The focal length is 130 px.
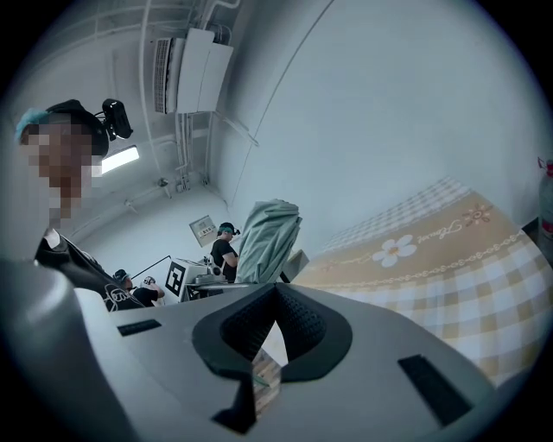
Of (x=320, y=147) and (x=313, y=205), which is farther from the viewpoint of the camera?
(x=313, y=205)

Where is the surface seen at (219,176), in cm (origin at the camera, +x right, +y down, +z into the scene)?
(-118.9, -89.2, 251.8)

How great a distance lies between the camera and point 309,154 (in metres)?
1.057

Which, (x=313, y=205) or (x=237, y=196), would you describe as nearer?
(x=313, y=205)

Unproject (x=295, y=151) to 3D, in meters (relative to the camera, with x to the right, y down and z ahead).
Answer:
(0.184, -0.637, 1.136)

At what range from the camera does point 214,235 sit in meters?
2.570

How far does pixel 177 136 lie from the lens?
1.547 m

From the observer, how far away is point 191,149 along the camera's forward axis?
1.920 meters

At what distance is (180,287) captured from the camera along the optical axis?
0.173 m

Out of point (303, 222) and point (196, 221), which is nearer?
point (303, 222)

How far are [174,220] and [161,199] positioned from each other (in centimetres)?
61.9

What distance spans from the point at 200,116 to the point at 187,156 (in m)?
0.750

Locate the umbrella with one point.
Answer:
(269, 241)

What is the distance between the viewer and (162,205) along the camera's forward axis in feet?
7.424

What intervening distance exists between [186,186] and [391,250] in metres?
3.361

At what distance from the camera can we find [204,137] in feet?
6.562

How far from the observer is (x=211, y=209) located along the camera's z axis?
2745 mm

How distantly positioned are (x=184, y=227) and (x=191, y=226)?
0.143 meters
